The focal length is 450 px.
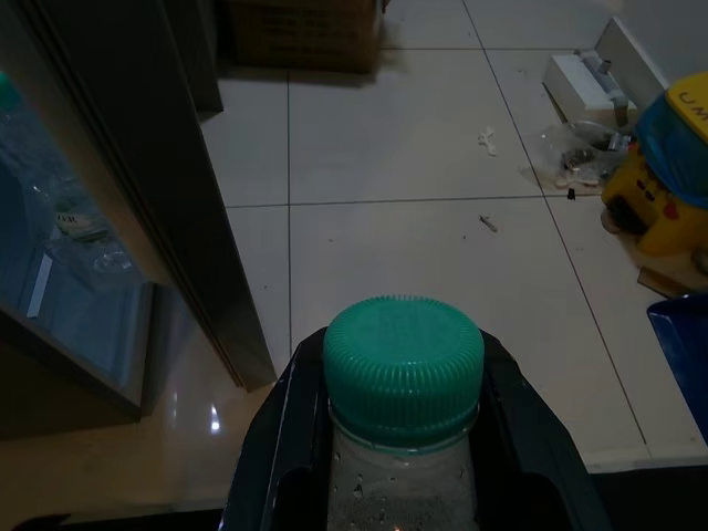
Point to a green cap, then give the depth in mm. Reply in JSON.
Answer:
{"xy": [403, 364], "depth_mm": 63}

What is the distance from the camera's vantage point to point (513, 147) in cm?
94.1

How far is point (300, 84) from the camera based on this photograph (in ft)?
3.304

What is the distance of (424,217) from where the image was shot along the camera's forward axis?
0.851 m

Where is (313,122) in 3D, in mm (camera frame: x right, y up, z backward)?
(-97, 293, -954)

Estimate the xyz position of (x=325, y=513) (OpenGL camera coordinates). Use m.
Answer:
(-0.005, -0.042, -0.072)

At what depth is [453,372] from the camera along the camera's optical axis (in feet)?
0.213

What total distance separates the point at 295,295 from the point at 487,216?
15.65 inches

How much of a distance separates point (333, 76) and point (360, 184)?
0.312 meters

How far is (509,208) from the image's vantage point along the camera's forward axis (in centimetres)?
86.9

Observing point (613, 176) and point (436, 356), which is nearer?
point (436, 356)

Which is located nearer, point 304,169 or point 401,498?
point 401,498

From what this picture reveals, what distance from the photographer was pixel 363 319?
0.242 ft

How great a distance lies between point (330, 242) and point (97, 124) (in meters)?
0.627

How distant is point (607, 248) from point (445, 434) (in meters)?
0.899

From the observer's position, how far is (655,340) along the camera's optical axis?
0.759m

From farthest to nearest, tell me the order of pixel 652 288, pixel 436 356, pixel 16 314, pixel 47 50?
pixel 652 288
pixel 16 314
pixel 47 50
pixel 436 356

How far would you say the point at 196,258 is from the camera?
0.299 m
